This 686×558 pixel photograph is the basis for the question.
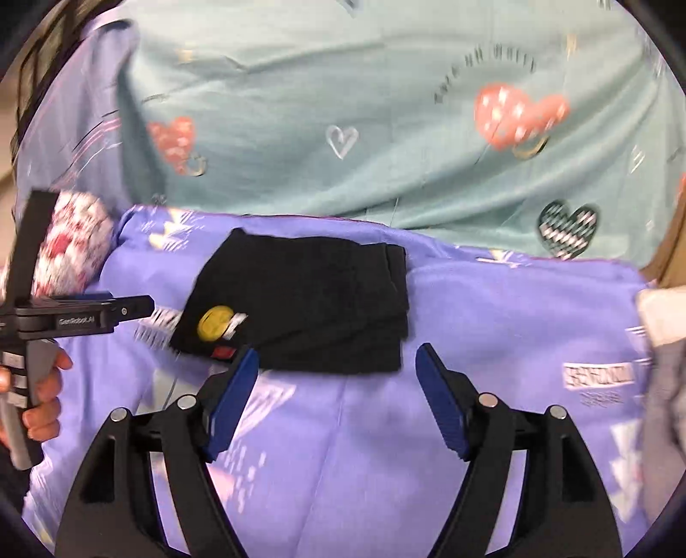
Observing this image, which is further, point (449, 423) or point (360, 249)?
point (360, 249)

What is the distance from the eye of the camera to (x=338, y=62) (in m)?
0.260

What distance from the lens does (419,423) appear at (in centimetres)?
20.1

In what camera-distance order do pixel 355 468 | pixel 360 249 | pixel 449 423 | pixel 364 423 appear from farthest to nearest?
1. pixel 360 249
2. pixel 364 423
3. pixel 355 468
4. pixel 449 423

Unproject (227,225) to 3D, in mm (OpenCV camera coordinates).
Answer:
(-190, -93, 417)

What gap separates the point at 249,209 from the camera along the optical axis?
0.444 metres

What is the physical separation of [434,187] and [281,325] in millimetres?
271

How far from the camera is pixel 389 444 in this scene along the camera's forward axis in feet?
0.629

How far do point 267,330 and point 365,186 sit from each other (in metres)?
0.241

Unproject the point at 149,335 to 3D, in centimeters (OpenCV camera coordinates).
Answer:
(-25.1, 7.3, 27.8)

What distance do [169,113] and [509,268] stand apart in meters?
0.613

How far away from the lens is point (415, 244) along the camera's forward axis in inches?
13.15

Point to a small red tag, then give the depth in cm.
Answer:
(222,353), 24.1 cm

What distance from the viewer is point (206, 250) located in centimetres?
37.9

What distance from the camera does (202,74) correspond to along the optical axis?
28.9cm

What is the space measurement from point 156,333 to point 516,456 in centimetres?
42.7

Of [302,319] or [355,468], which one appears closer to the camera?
[355,468]

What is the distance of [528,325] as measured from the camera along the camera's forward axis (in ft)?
0.801
